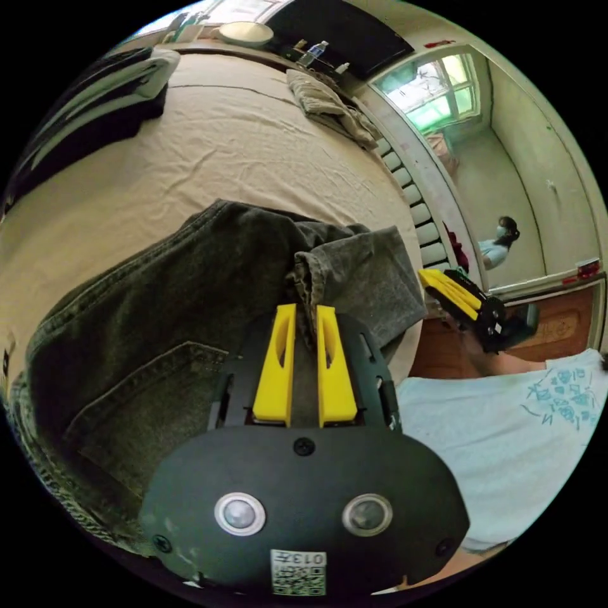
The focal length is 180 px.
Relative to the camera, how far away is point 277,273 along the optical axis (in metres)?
0.207

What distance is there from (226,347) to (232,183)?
0.231m

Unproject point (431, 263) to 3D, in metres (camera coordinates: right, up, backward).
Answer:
(0.955, 0.344, -1.142)

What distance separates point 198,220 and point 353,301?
0.824 feet

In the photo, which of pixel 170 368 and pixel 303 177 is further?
pixel 303 177

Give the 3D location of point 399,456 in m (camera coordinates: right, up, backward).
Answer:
(0.030, -0.048, -0.041)

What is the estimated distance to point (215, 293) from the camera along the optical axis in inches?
6.59

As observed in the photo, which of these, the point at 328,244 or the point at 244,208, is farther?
the point at 328,244

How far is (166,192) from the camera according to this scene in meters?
0.156

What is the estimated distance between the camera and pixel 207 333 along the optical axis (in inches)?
6.54

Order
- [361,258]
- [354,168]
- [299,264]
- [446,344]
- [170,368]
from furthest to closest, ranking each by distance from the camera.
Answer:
[446,344] > [354,168] > [361,258] > [299,264] > [170,368]

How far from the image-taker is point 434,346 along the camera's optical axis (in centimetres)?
150.7

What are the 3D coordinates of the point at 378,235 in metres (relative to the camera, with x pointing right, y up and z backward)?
(0.150, 0.151, -0.336)

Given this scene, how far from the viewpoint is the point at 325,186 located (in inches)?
13.73

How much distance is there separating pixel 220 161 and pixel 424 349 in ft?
6.697

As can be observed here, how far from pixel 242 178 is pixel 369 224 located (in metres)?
0.343

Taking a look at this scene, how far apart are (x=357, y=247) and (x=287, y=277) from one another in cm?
15.1

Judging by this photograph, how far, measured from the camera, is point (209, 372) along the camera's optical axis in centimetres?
16.1

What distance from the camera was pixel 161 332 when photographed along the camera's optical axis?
0.134 meters

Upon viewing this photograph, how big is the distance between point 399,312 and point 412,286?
0.321ft

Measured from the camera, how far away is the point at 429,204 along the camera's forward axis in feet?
3.188

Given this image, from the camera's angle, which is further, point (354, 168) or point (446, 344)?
point (446, 344)

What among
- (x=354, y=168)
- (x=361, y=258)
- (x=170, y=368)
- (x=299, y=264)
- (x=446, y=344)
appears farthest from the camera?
(x=446, y=344)
